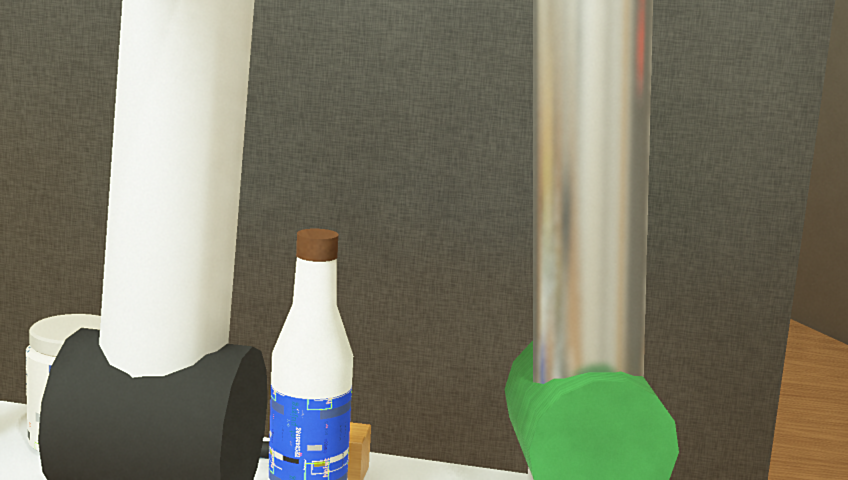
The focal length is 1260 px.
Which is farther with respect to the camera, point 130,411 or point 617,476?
point 617,476

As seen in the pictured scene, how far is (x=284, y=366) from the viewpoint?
915 mm

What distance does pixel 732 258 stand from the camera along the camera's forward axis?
135.8 centimetres

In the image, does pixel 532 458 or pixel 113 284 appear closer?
pixel 113 284

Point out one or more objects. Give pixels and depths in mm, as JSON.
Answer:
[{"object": "bottle", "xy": [312, 372], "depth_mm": 910}]

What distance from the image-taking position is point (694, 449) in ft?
4.65

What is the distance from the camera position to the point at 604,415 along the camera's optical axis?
82.5 centimetres

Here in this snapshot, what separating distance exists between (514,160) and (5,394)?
27.89 inches

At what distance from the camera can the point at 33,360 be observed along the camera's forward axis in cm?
103.8

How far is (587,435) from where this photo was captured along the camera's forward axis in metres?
0.83

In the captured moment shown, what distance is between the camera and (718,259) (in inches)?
53.60

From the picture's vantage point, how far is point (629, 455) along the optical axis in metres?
0.83

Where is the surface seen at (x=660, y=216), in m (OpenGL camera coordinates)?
(0.255, 0.025, -1.362)

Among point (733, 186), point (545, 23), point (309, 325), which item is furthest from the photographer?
point (733, 186)

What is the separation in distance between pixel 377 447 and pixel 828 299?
2.89m

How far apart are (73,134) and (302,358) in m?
0.68

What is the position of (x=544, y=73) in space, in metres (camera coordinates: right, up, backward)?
(0.076, 0.106, -0.800)

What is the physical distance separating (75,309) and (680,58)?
77.1cm
